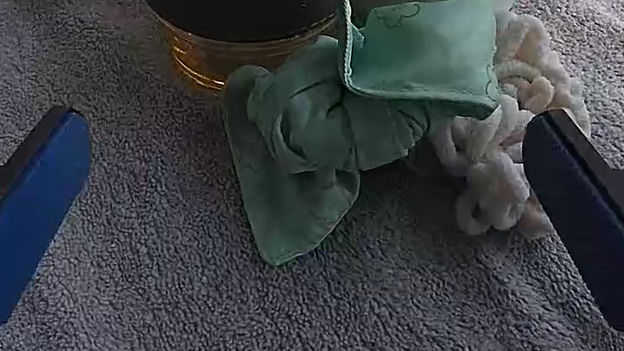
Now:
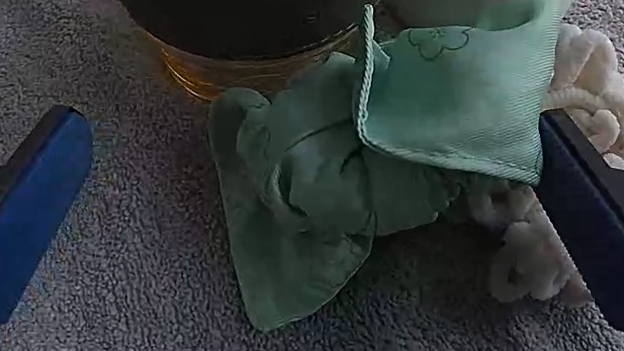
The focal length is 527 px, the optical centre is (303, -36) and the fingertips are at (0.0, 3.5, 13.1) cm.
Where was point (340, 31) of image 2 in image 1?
[323, 19]
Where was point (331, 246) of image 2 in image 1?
[325, 189]
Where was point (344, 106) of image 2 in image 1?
[330, 64]
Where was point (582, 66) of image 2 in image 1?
[519, 43]
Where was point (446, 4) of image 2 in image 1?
[406, 3]
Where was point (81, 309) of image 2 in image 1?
[117, 263]
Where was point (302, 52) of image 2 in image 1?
[296, 34]
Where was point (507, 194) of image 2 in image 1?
[466, 140]
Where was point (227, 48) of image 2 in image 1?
[237, 35]
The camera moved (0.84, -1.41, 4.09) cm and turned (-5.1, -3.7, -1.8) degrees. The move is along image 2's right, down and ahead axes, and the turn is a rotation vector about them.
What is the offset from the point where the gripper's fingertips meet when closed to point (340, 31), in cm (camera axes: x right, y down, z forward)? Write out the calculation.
In image 1: (323, 19)
Lens distortion: small
Corrected for the turn = (323, 19) rotated by (5.1, 3.7, 1.8) degrees = (356, -27)
Parallax in y = -27 - 31 = -58 px
Pixels from centre = -27 - (-36) = 9 px
Depth = (focal length × move down - pixels from centre × move ahead) / parallax = (527 × (-1.41) - 9 × 4.09) / (-58) = (-743.07 - 36.81) / (-58) = -779.88 / (-58) = 13.4 cm
Right of the camera = (x - centre x) × depth / focal length = (340 - 303) × 13.4 / 527 = 0.9 cm
Down from the camera = (y - centre y) × depth / focal length = (31 - (-36)) × 13.4 / 527 = 1.7 cm
Offset = (right, down, depth) - fingertips = (0.9, 1.7, 13.4) - (0.0, 3.5, 13.1) = (0.9, -1.8, 0.3) cm
Would the fingertips close on that exact spot? maybe
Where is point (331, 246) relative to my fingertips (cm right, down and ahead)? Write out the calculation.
In image 1: (325, 189)
Lens distortion: too large to triangulate
Depth ≈ 11.5 cm
Right of the camera ≈ 0.7 cm
Down from the camera ≈ 6.9 cm
Offset = (right, down, depth) - fingertips = (0.7, 6.9, 11.5) - (0.0, 3.5, 13.1) = (0.7, 3.4, -1.6) cm
Would the fingertips close on that exact spot? no
